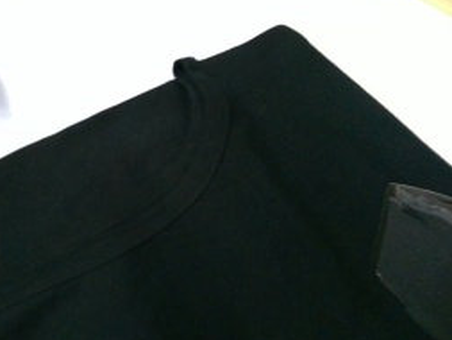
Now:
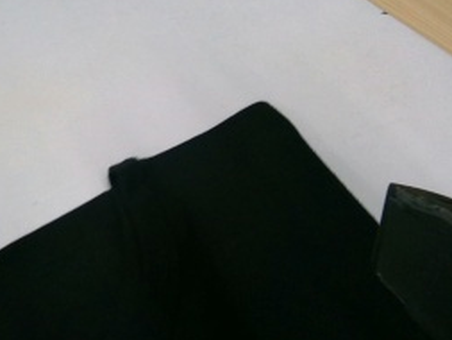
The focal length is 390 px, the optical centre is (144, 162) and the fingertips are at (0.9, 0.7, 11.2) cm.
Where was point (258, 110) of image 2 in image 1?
[279, 31]
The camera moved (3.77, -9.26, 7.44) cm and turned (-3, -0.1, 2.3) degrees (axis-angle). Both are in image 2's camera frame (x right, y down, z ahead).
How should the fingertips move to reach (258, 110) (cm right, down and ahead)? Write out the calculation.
Match in image 1: (279, 31)
Lens distortion: small
With the camera's turn undone = (279, 31) rotated by (3, 0.1, -2.3) degrees = (277, 2)
Disparity in y = 2 - 110 = -108 px
Pixels from centre = 2 - 162 = -160 px
Depth = (focal length * move down - pixels from centre * move ahead) / disparity = (390 * (-9.26) - (-160) * 7.44) / (-108) = (-3611.4 - (-1190.4)) / (-108) = -2421 / (-108) = 22.4 cm
Right of the camera = (x - centre x) * depth / focal length = (258 - 144) * 22.4 / 390 = 6.5 cm
Down from the camera = (y - centre y) * depth / focal length = (110 - 162) * 22.4 / 390 = -3.0 cm
Offset = (right, down, depth) - fingertips = (6.5, -3.0, 22.4) - (0.9, 0.7, 11.2) = (5.6, -3.7, 11.2) cm
Between the fingers? no
